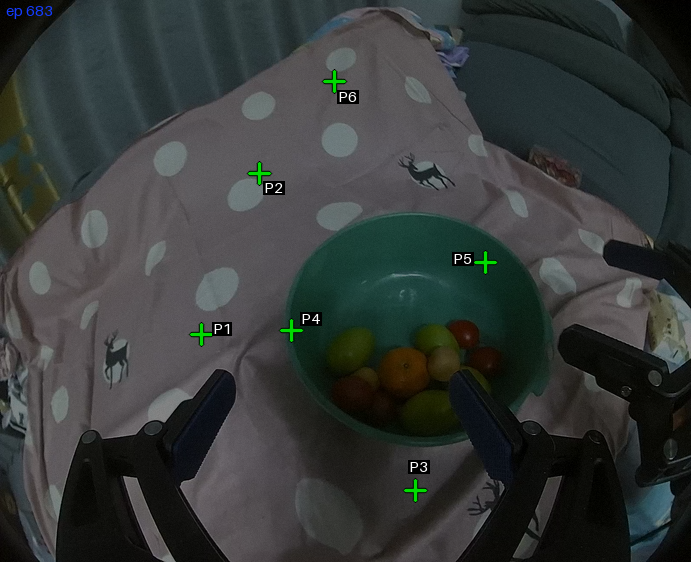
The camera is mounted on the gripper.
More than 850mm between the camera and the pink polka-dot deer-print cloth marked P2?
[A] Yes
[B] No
[B]
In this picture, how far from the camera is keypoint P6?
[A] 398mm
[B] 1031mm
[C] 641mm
[A]
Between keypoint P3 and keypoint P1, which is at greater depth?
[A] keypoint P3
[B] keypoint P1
[B]
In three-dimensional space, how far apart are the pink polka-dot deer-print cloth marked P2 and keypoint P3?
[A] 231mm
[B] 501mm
[B]
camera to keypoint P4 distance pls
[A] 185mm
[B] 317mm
[A]
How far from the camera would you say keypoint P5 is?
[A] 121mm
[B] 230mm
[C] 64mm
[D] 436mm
[B]
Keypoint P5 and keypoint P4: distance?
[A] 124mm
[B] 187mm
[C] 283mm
[B]
